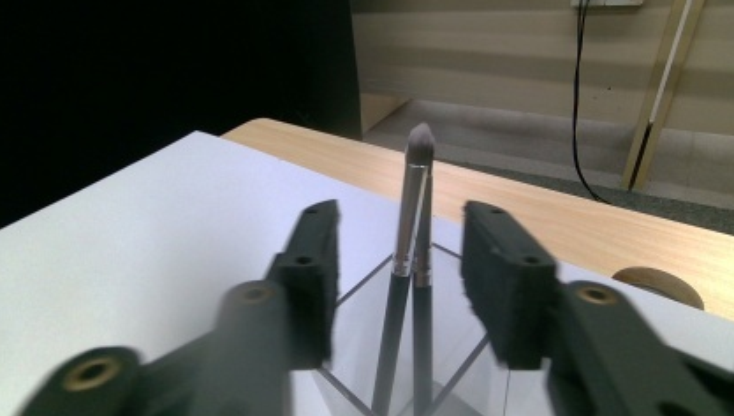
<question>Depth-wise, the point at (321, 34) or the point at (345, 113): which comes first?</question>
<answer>It looks like the point at (321, 34) is nearer.</answer>
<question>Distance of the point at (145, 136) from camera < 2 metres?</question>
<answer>yep</answer>
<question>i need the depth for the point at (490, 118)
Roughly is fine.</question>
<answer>Roughly 1.74 metres from the viewpoint.</answer>
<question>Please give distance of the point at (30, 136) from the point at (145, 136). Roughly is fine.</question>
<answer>Best guess: 0.20 metres.</answer>
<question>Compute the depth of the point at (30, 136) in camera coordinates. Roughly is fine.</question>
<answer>Maybe 0.73 metres.</answer>
